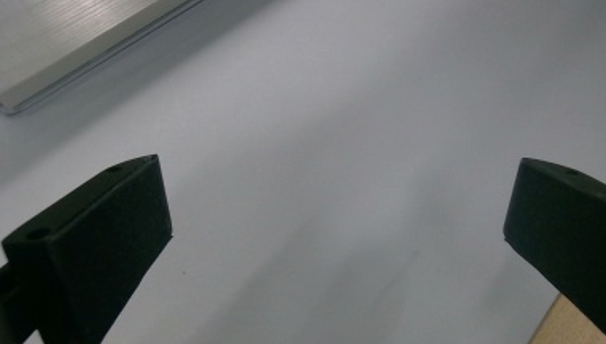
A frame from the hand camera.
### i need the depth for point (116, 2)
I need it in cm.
about 21.6 cm

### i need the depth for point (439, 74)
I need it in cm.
about 17.8 cm

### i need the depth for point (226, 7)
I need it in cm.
about 22.7 cm

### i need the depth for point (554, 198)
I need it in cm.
about 7.6 cm

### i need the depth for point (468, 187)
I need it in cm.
about 14.3 cm

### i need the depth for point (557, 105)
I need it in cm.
about 16.0 cm

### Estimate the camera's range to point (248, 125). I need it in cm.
about 17.3 cm

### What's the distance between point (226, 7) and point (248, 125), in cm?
about 10.2 cm

